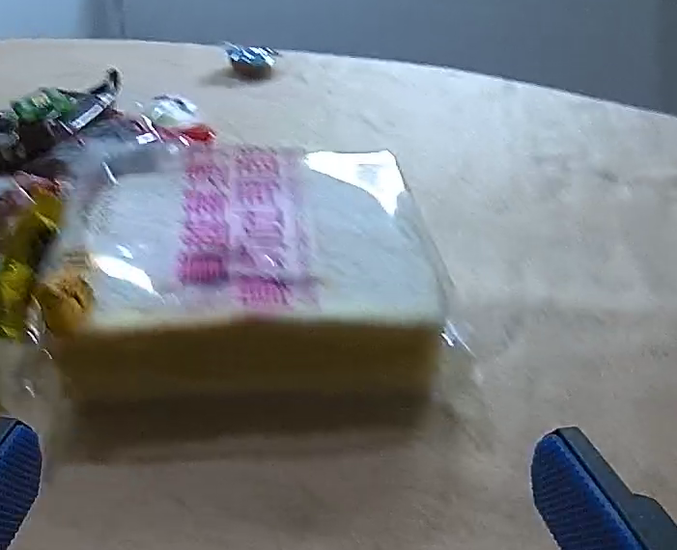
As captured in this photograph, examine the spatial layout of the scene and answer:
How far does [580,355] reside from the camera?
188 mm

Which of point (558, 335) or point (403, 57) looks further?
point (403, 57)

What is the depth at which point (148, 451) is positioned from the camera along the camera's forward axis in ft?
0.483

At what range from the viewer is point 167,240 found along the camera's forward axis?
0.518 feet

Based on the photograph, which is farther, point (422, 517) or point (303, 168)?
point (303, 168)

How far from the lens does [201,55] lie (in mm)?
414

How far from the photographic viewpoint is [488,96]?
1.246 feet

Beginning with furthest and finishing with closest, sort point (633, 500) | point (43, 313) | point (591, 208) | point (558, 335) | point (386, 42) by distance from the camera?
point (386, 42) → point (591, 208) → point (558, 335) → point (43, 313) → point (633, 500)

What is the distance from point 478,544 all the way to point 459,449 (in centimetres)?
3.0

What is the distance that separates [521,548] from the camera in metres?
0.132

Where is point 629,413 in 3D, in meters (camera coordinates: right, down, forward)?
(0.092, 0.043, 0.168)

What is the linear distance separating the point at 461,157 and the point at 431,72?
133 millimetres

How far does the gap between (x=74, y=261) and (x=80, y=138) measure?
11.5cm

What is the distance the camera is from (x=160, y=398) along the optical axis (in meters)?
0.162

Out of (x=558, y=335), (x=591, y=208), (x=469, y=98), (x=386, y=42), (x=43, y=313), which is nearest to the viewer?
(x=43, y=313)

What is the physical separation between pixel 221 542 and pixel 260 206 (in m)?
0.095

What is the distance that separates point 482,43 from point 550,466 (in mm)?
785

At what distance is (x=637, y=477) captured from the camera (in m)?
0.149

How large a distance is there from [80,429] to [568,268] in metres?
0.186

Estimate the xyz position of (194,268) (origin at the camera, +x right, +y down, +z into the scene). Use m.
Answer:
(-0.038, -0.002, 0.153)

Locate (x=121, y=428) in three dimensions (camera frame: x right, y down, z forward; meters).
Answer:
(-0.059, 0.043, 0.152)

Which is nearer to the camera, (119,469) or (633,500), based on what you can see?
(633,500)

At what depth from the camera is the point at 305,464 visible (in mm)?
150
